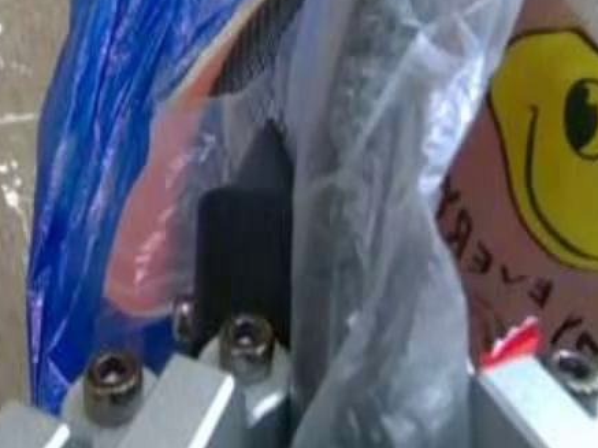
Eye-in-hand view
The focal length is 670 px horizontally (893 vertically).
What's the distance to the spot at (141, 67) from the camera position? In cm, please. Roughly is fine. Digits only.
15

What's the distance to the spot at (214, 143) from the camera position? In cm, please. Roughly is fine. Digits only.
14

What's the distance to the spot at (519, 239) from the camera position? In cm, please. Roughly is fine. Digits only.
24

What's the distance to the spot at (125, 47) from the camera position? In cm, please. Roughly is fine. Digits only.
15

What's the distance to the spot at (134, 70) from the camera position? In cm, please. Roughly is fine. Digits only.
15

What's the distance to the spot at (583, 111) from the camera position? In cm, please. Roughly is fine. Digits only.
21

Depth of the spot at (159, 193) from the viewer? In cm, please. Roughly is fine. Digits only.
15

